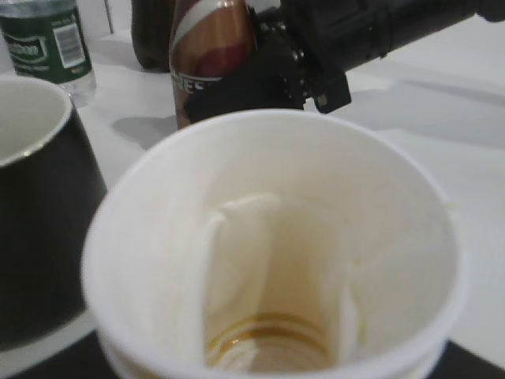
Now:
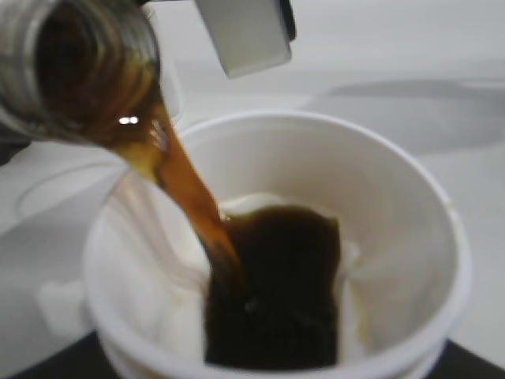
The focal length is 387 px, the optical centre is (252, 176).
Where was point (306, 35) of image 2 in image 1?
[436, 39]
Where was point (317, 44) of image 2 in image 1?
[445, 49]
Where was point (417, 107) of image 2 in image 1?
out of view
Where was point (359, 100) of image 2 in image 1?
[474, 99]
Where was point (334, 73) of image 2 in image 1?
[456, 74]
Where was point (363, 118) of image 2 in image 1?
[475, 113]
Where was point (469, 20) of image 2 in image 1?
out of view
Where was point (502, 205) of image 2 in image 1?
out of view
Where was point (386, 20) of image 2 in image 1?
out of view
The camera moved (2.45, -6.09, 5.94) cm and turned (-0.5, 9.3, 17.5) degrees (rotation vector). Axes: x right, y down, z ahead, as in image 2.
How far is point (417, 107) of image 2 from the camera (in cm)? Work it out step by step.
Match in image 1: out of view, so can't triangulate
Estimated depth ≈ 32.2 cm
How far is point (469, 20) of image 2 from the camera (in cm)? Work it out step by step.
Match in image 1: out of view, so can't triangulate
Estimated depth ≈ 45.0 cm
